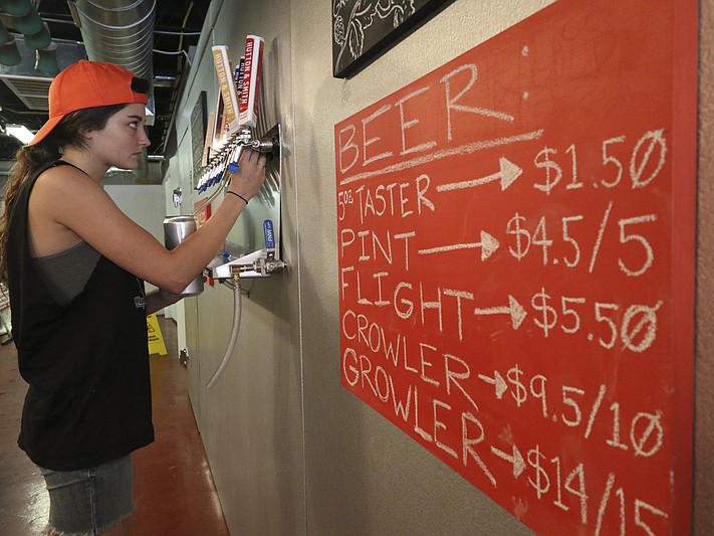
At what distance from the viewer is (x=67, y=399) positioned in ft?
4.37

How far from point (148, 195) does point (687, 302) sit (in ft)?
37.4

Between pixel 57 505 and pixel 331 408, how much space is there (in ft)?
2.70

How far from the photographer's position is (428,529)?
0.85 metres

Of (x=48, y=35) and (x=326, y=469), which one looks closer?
(x=326, y=469)

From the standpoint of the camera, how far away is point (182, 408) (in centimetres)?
464

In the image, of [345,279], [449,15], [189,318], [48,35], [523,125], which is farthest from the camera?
[189,318]

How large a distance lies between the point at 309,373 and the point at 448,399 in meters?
0.69

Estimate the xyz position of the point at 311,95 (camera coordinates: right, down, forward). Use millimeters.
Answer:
(-115, -440, 1295)

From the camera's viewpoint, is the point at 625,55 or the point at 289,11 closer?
the point at 625,55

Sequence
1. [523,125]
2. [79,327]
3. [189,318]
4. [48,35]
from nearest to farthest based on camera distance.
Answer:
[523,125] < [79,327] < [48,35] < [189,318]

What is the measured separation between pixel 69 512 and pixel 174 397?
12.3 feet

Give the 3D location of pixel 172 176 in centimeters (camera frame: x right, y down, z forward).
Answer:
(-257, -127, 701)

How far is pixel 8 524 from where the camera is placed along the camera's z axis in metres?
2.81

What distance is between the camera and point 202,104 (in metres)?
3.15

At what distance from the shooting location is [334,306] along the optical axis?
121cm

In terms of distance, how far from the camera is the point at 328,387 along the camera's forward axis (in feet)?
4.18

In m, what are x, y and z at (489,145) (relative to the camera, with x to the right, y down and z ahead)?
(0.17, -0.15, 0.65)

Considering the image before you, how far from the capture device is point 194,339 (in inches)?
170

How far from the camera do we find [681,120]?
0.42 metres

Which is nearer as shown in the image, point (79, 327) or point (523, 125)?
point (523, 125)

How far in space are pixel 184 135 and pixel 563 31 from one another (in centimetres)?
453

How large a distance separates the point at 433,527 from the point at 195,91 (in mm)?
3637
